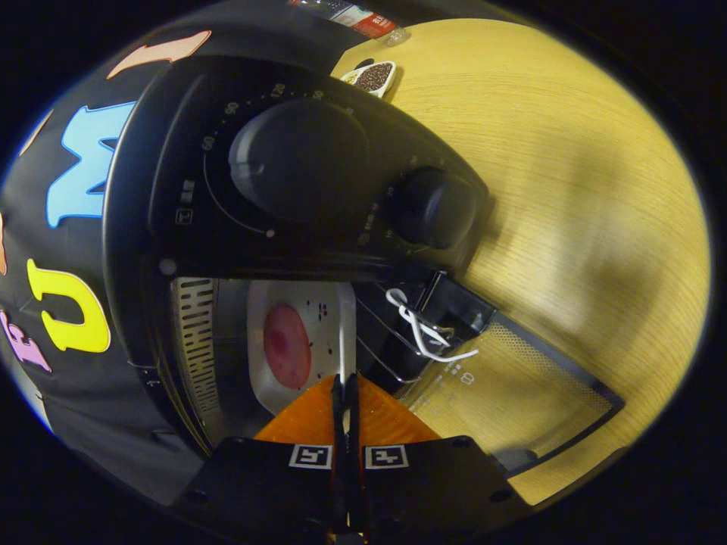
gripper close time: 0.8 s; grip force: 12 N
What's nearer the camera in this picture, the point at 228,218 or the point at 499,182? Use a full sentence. The point at 228,218 and the point at 499,182 differ in depth, and the closer of them is the point at 228,218.
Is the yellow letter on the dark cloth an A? No, the yellow letter is a U.
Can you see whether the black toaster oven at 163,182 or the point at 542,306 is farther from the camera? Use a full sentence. Comparing how far the black toaster oven at 163,182 and the point at 542,306 are from the camera, the farther is the point at 542,306.
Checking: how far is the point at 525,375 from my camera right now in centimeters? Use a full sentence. The camera is separated from the point at 525,375 by 12.0 cm.
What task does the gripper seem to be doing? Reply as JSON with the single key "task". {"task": "moving a white tray of food into or out of an oven"}
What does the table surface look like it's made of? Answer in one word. Wood
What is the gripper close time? The gripper close time is 0.8 s.
